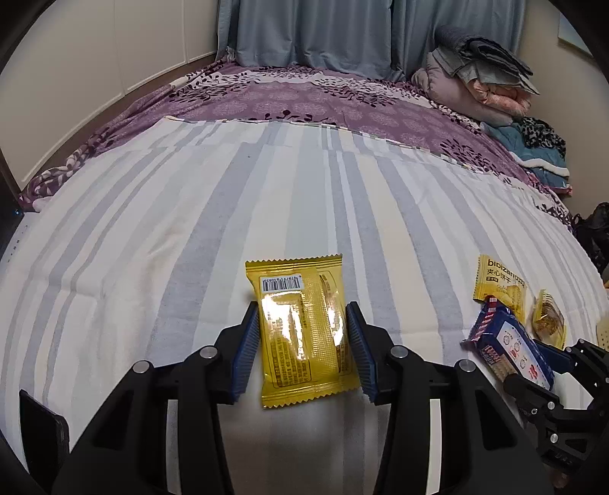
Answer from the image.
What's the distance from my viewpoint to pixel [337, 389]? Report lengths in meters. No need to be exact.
I'd estimate 0.10 m.

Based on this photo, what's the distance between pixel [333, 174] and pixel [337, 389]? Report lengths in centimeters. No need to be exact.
It's about 23 cm.

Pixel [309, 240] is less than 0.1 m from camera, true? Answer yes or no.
no

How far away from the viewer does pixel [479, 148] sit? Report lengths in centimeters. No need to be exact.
Somewhere near 63 cm.

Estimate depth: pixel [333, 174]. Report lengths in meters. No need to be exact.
Depth: 0.26 m.

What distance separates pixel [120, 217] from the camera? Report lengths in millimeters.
The camera is 187 mm from pixel [120, 217].

